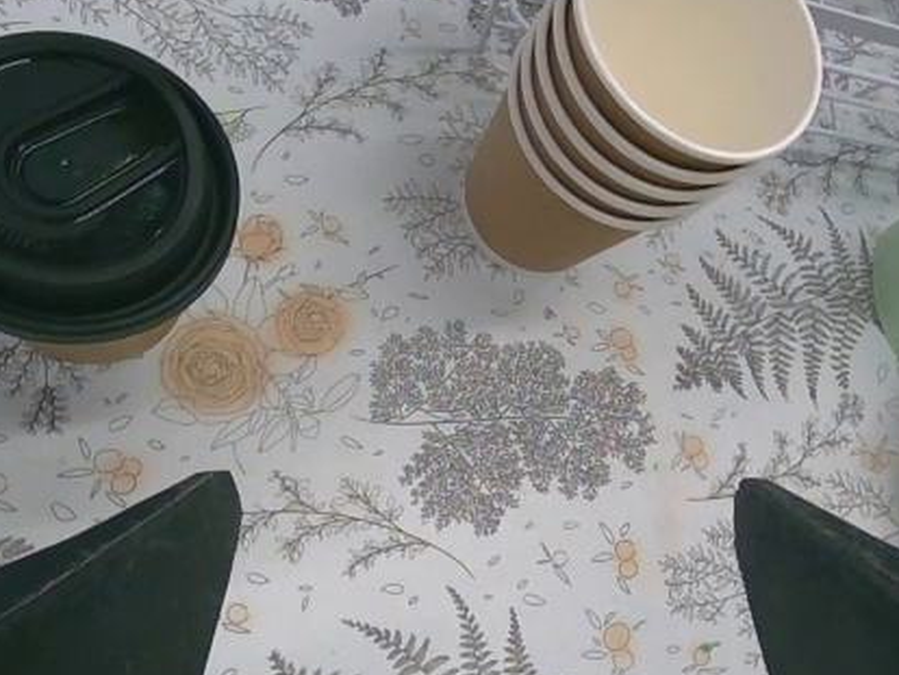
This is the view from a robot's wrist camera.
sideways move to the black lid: Left: 11.1 centimeters.
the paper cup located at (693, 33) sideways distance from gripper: Right: 6.2 centimeters.
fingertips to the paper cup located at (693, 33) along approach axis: 16.9 centimeters.
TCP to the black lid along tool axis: 10.2 centimeters.
